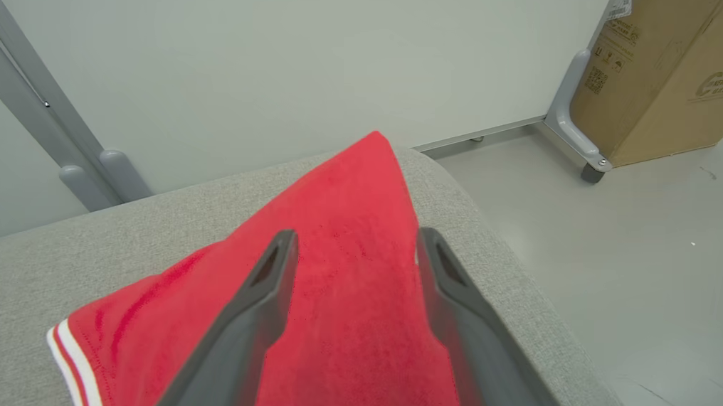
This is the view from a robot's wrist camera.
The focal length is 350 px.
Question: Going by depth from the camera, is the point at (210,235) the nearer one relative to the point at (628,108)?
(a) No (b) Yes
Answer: b

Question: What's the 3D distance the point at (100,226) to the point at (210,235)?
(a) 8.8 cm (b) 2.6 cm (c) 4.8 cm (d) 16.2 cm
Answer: a

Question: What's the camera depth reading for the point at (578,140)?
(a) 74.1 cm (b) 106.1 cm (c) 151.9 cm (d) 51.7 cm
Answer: a

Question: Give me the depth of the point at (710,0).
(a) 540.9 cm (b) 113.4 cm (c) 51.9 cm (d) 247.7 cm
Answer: c

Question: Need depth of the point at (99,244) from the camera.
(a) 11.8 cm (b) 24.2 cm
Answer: b

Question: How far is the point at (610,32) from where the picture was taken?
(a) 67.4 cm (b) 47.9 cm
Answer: a

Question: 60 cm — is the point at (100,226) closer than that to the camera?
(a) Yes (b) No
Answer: a

